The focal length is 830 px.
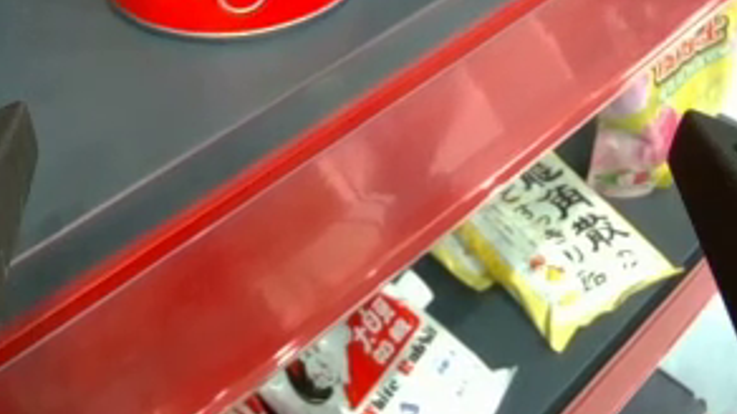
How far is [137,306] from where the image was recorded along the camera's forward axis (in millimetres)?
149

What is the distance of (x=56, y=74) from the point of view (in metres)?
0.183

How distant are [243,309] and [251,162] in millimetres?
29

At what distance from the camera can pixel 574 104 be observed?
0.225 meters

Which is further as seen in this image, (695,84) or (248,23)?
(695,84)

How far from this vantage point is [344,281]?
0.182m

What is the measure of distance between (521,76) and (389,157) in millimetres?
46

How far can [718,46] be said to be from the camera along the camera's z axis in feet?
2.290

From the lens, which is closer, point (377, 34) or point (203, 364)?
point (203, 364)

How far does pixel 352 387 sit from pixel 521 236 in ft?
0.639

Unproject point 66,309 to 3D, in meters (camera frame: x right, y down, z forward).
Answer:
(-0.052, 0.018, 0.141)

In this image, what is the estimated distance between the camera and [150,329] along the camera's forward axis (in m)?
0.151

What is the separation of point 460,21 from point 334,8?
3.0 cm

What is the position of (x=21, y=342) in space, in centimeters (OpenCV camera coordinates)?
(-5.8, 2.3, 13.6)

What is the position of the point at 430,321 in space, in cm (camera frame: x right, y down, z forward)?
(4.4, 8.1, 60.2)

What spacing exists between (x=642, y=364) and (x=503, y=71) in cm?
52.1

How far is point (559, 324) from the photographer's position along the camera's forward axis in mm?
627

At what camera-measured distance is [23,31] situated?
0.195 meters

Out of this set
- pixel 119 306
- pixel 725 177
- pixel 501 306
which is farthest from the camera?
pixel 501 306

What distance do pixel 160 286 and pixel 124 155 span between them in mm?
30

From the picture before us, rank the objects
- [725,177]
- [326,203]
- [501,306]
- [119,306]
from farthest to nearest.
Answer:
[501,306], [326,203], [119,306], [725,177]

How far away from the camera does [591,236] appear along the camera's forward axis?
67.5 cm

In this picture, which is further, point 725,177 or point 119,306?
point 119,306
